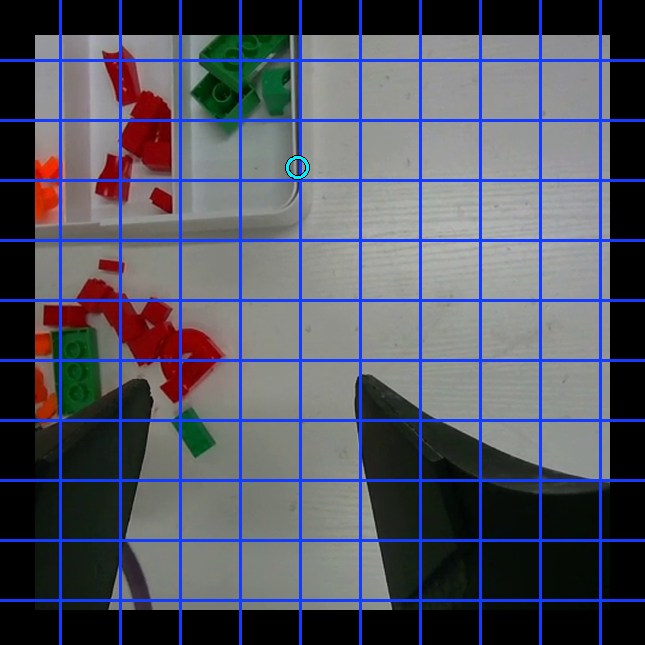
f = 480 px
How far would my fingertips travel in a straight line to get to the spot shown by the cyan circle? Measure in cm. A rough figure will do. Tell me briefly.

approx 18 centimetres

